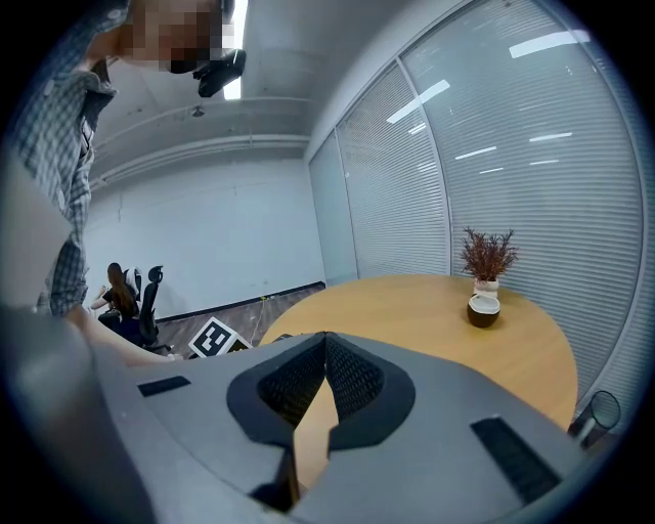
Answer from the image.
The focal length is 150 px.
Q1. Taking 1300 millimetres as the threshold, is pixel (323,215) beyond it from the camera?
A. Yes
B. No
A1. A. Yes

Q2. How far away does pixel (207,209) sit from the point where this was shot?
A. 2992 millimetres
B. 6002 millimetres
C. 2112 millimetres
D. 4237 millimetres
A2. C. 2112 millimetres

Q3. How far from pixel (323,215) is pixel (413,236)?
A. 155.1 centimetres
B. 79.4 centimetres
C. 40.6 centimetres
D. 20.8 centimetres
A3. A. 155.1 centimetres

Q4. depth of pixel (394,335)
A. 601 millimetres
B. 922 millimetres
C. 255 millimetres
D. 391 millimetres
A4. D. 391 millimetres

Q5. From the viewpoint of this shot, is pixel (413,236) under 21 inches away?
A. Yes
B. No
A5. B. No

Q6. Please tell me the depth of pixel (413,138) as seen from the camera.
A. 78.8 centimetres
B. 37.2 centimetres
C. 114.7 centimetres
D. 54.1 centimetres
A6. A. 78.8 centimetres

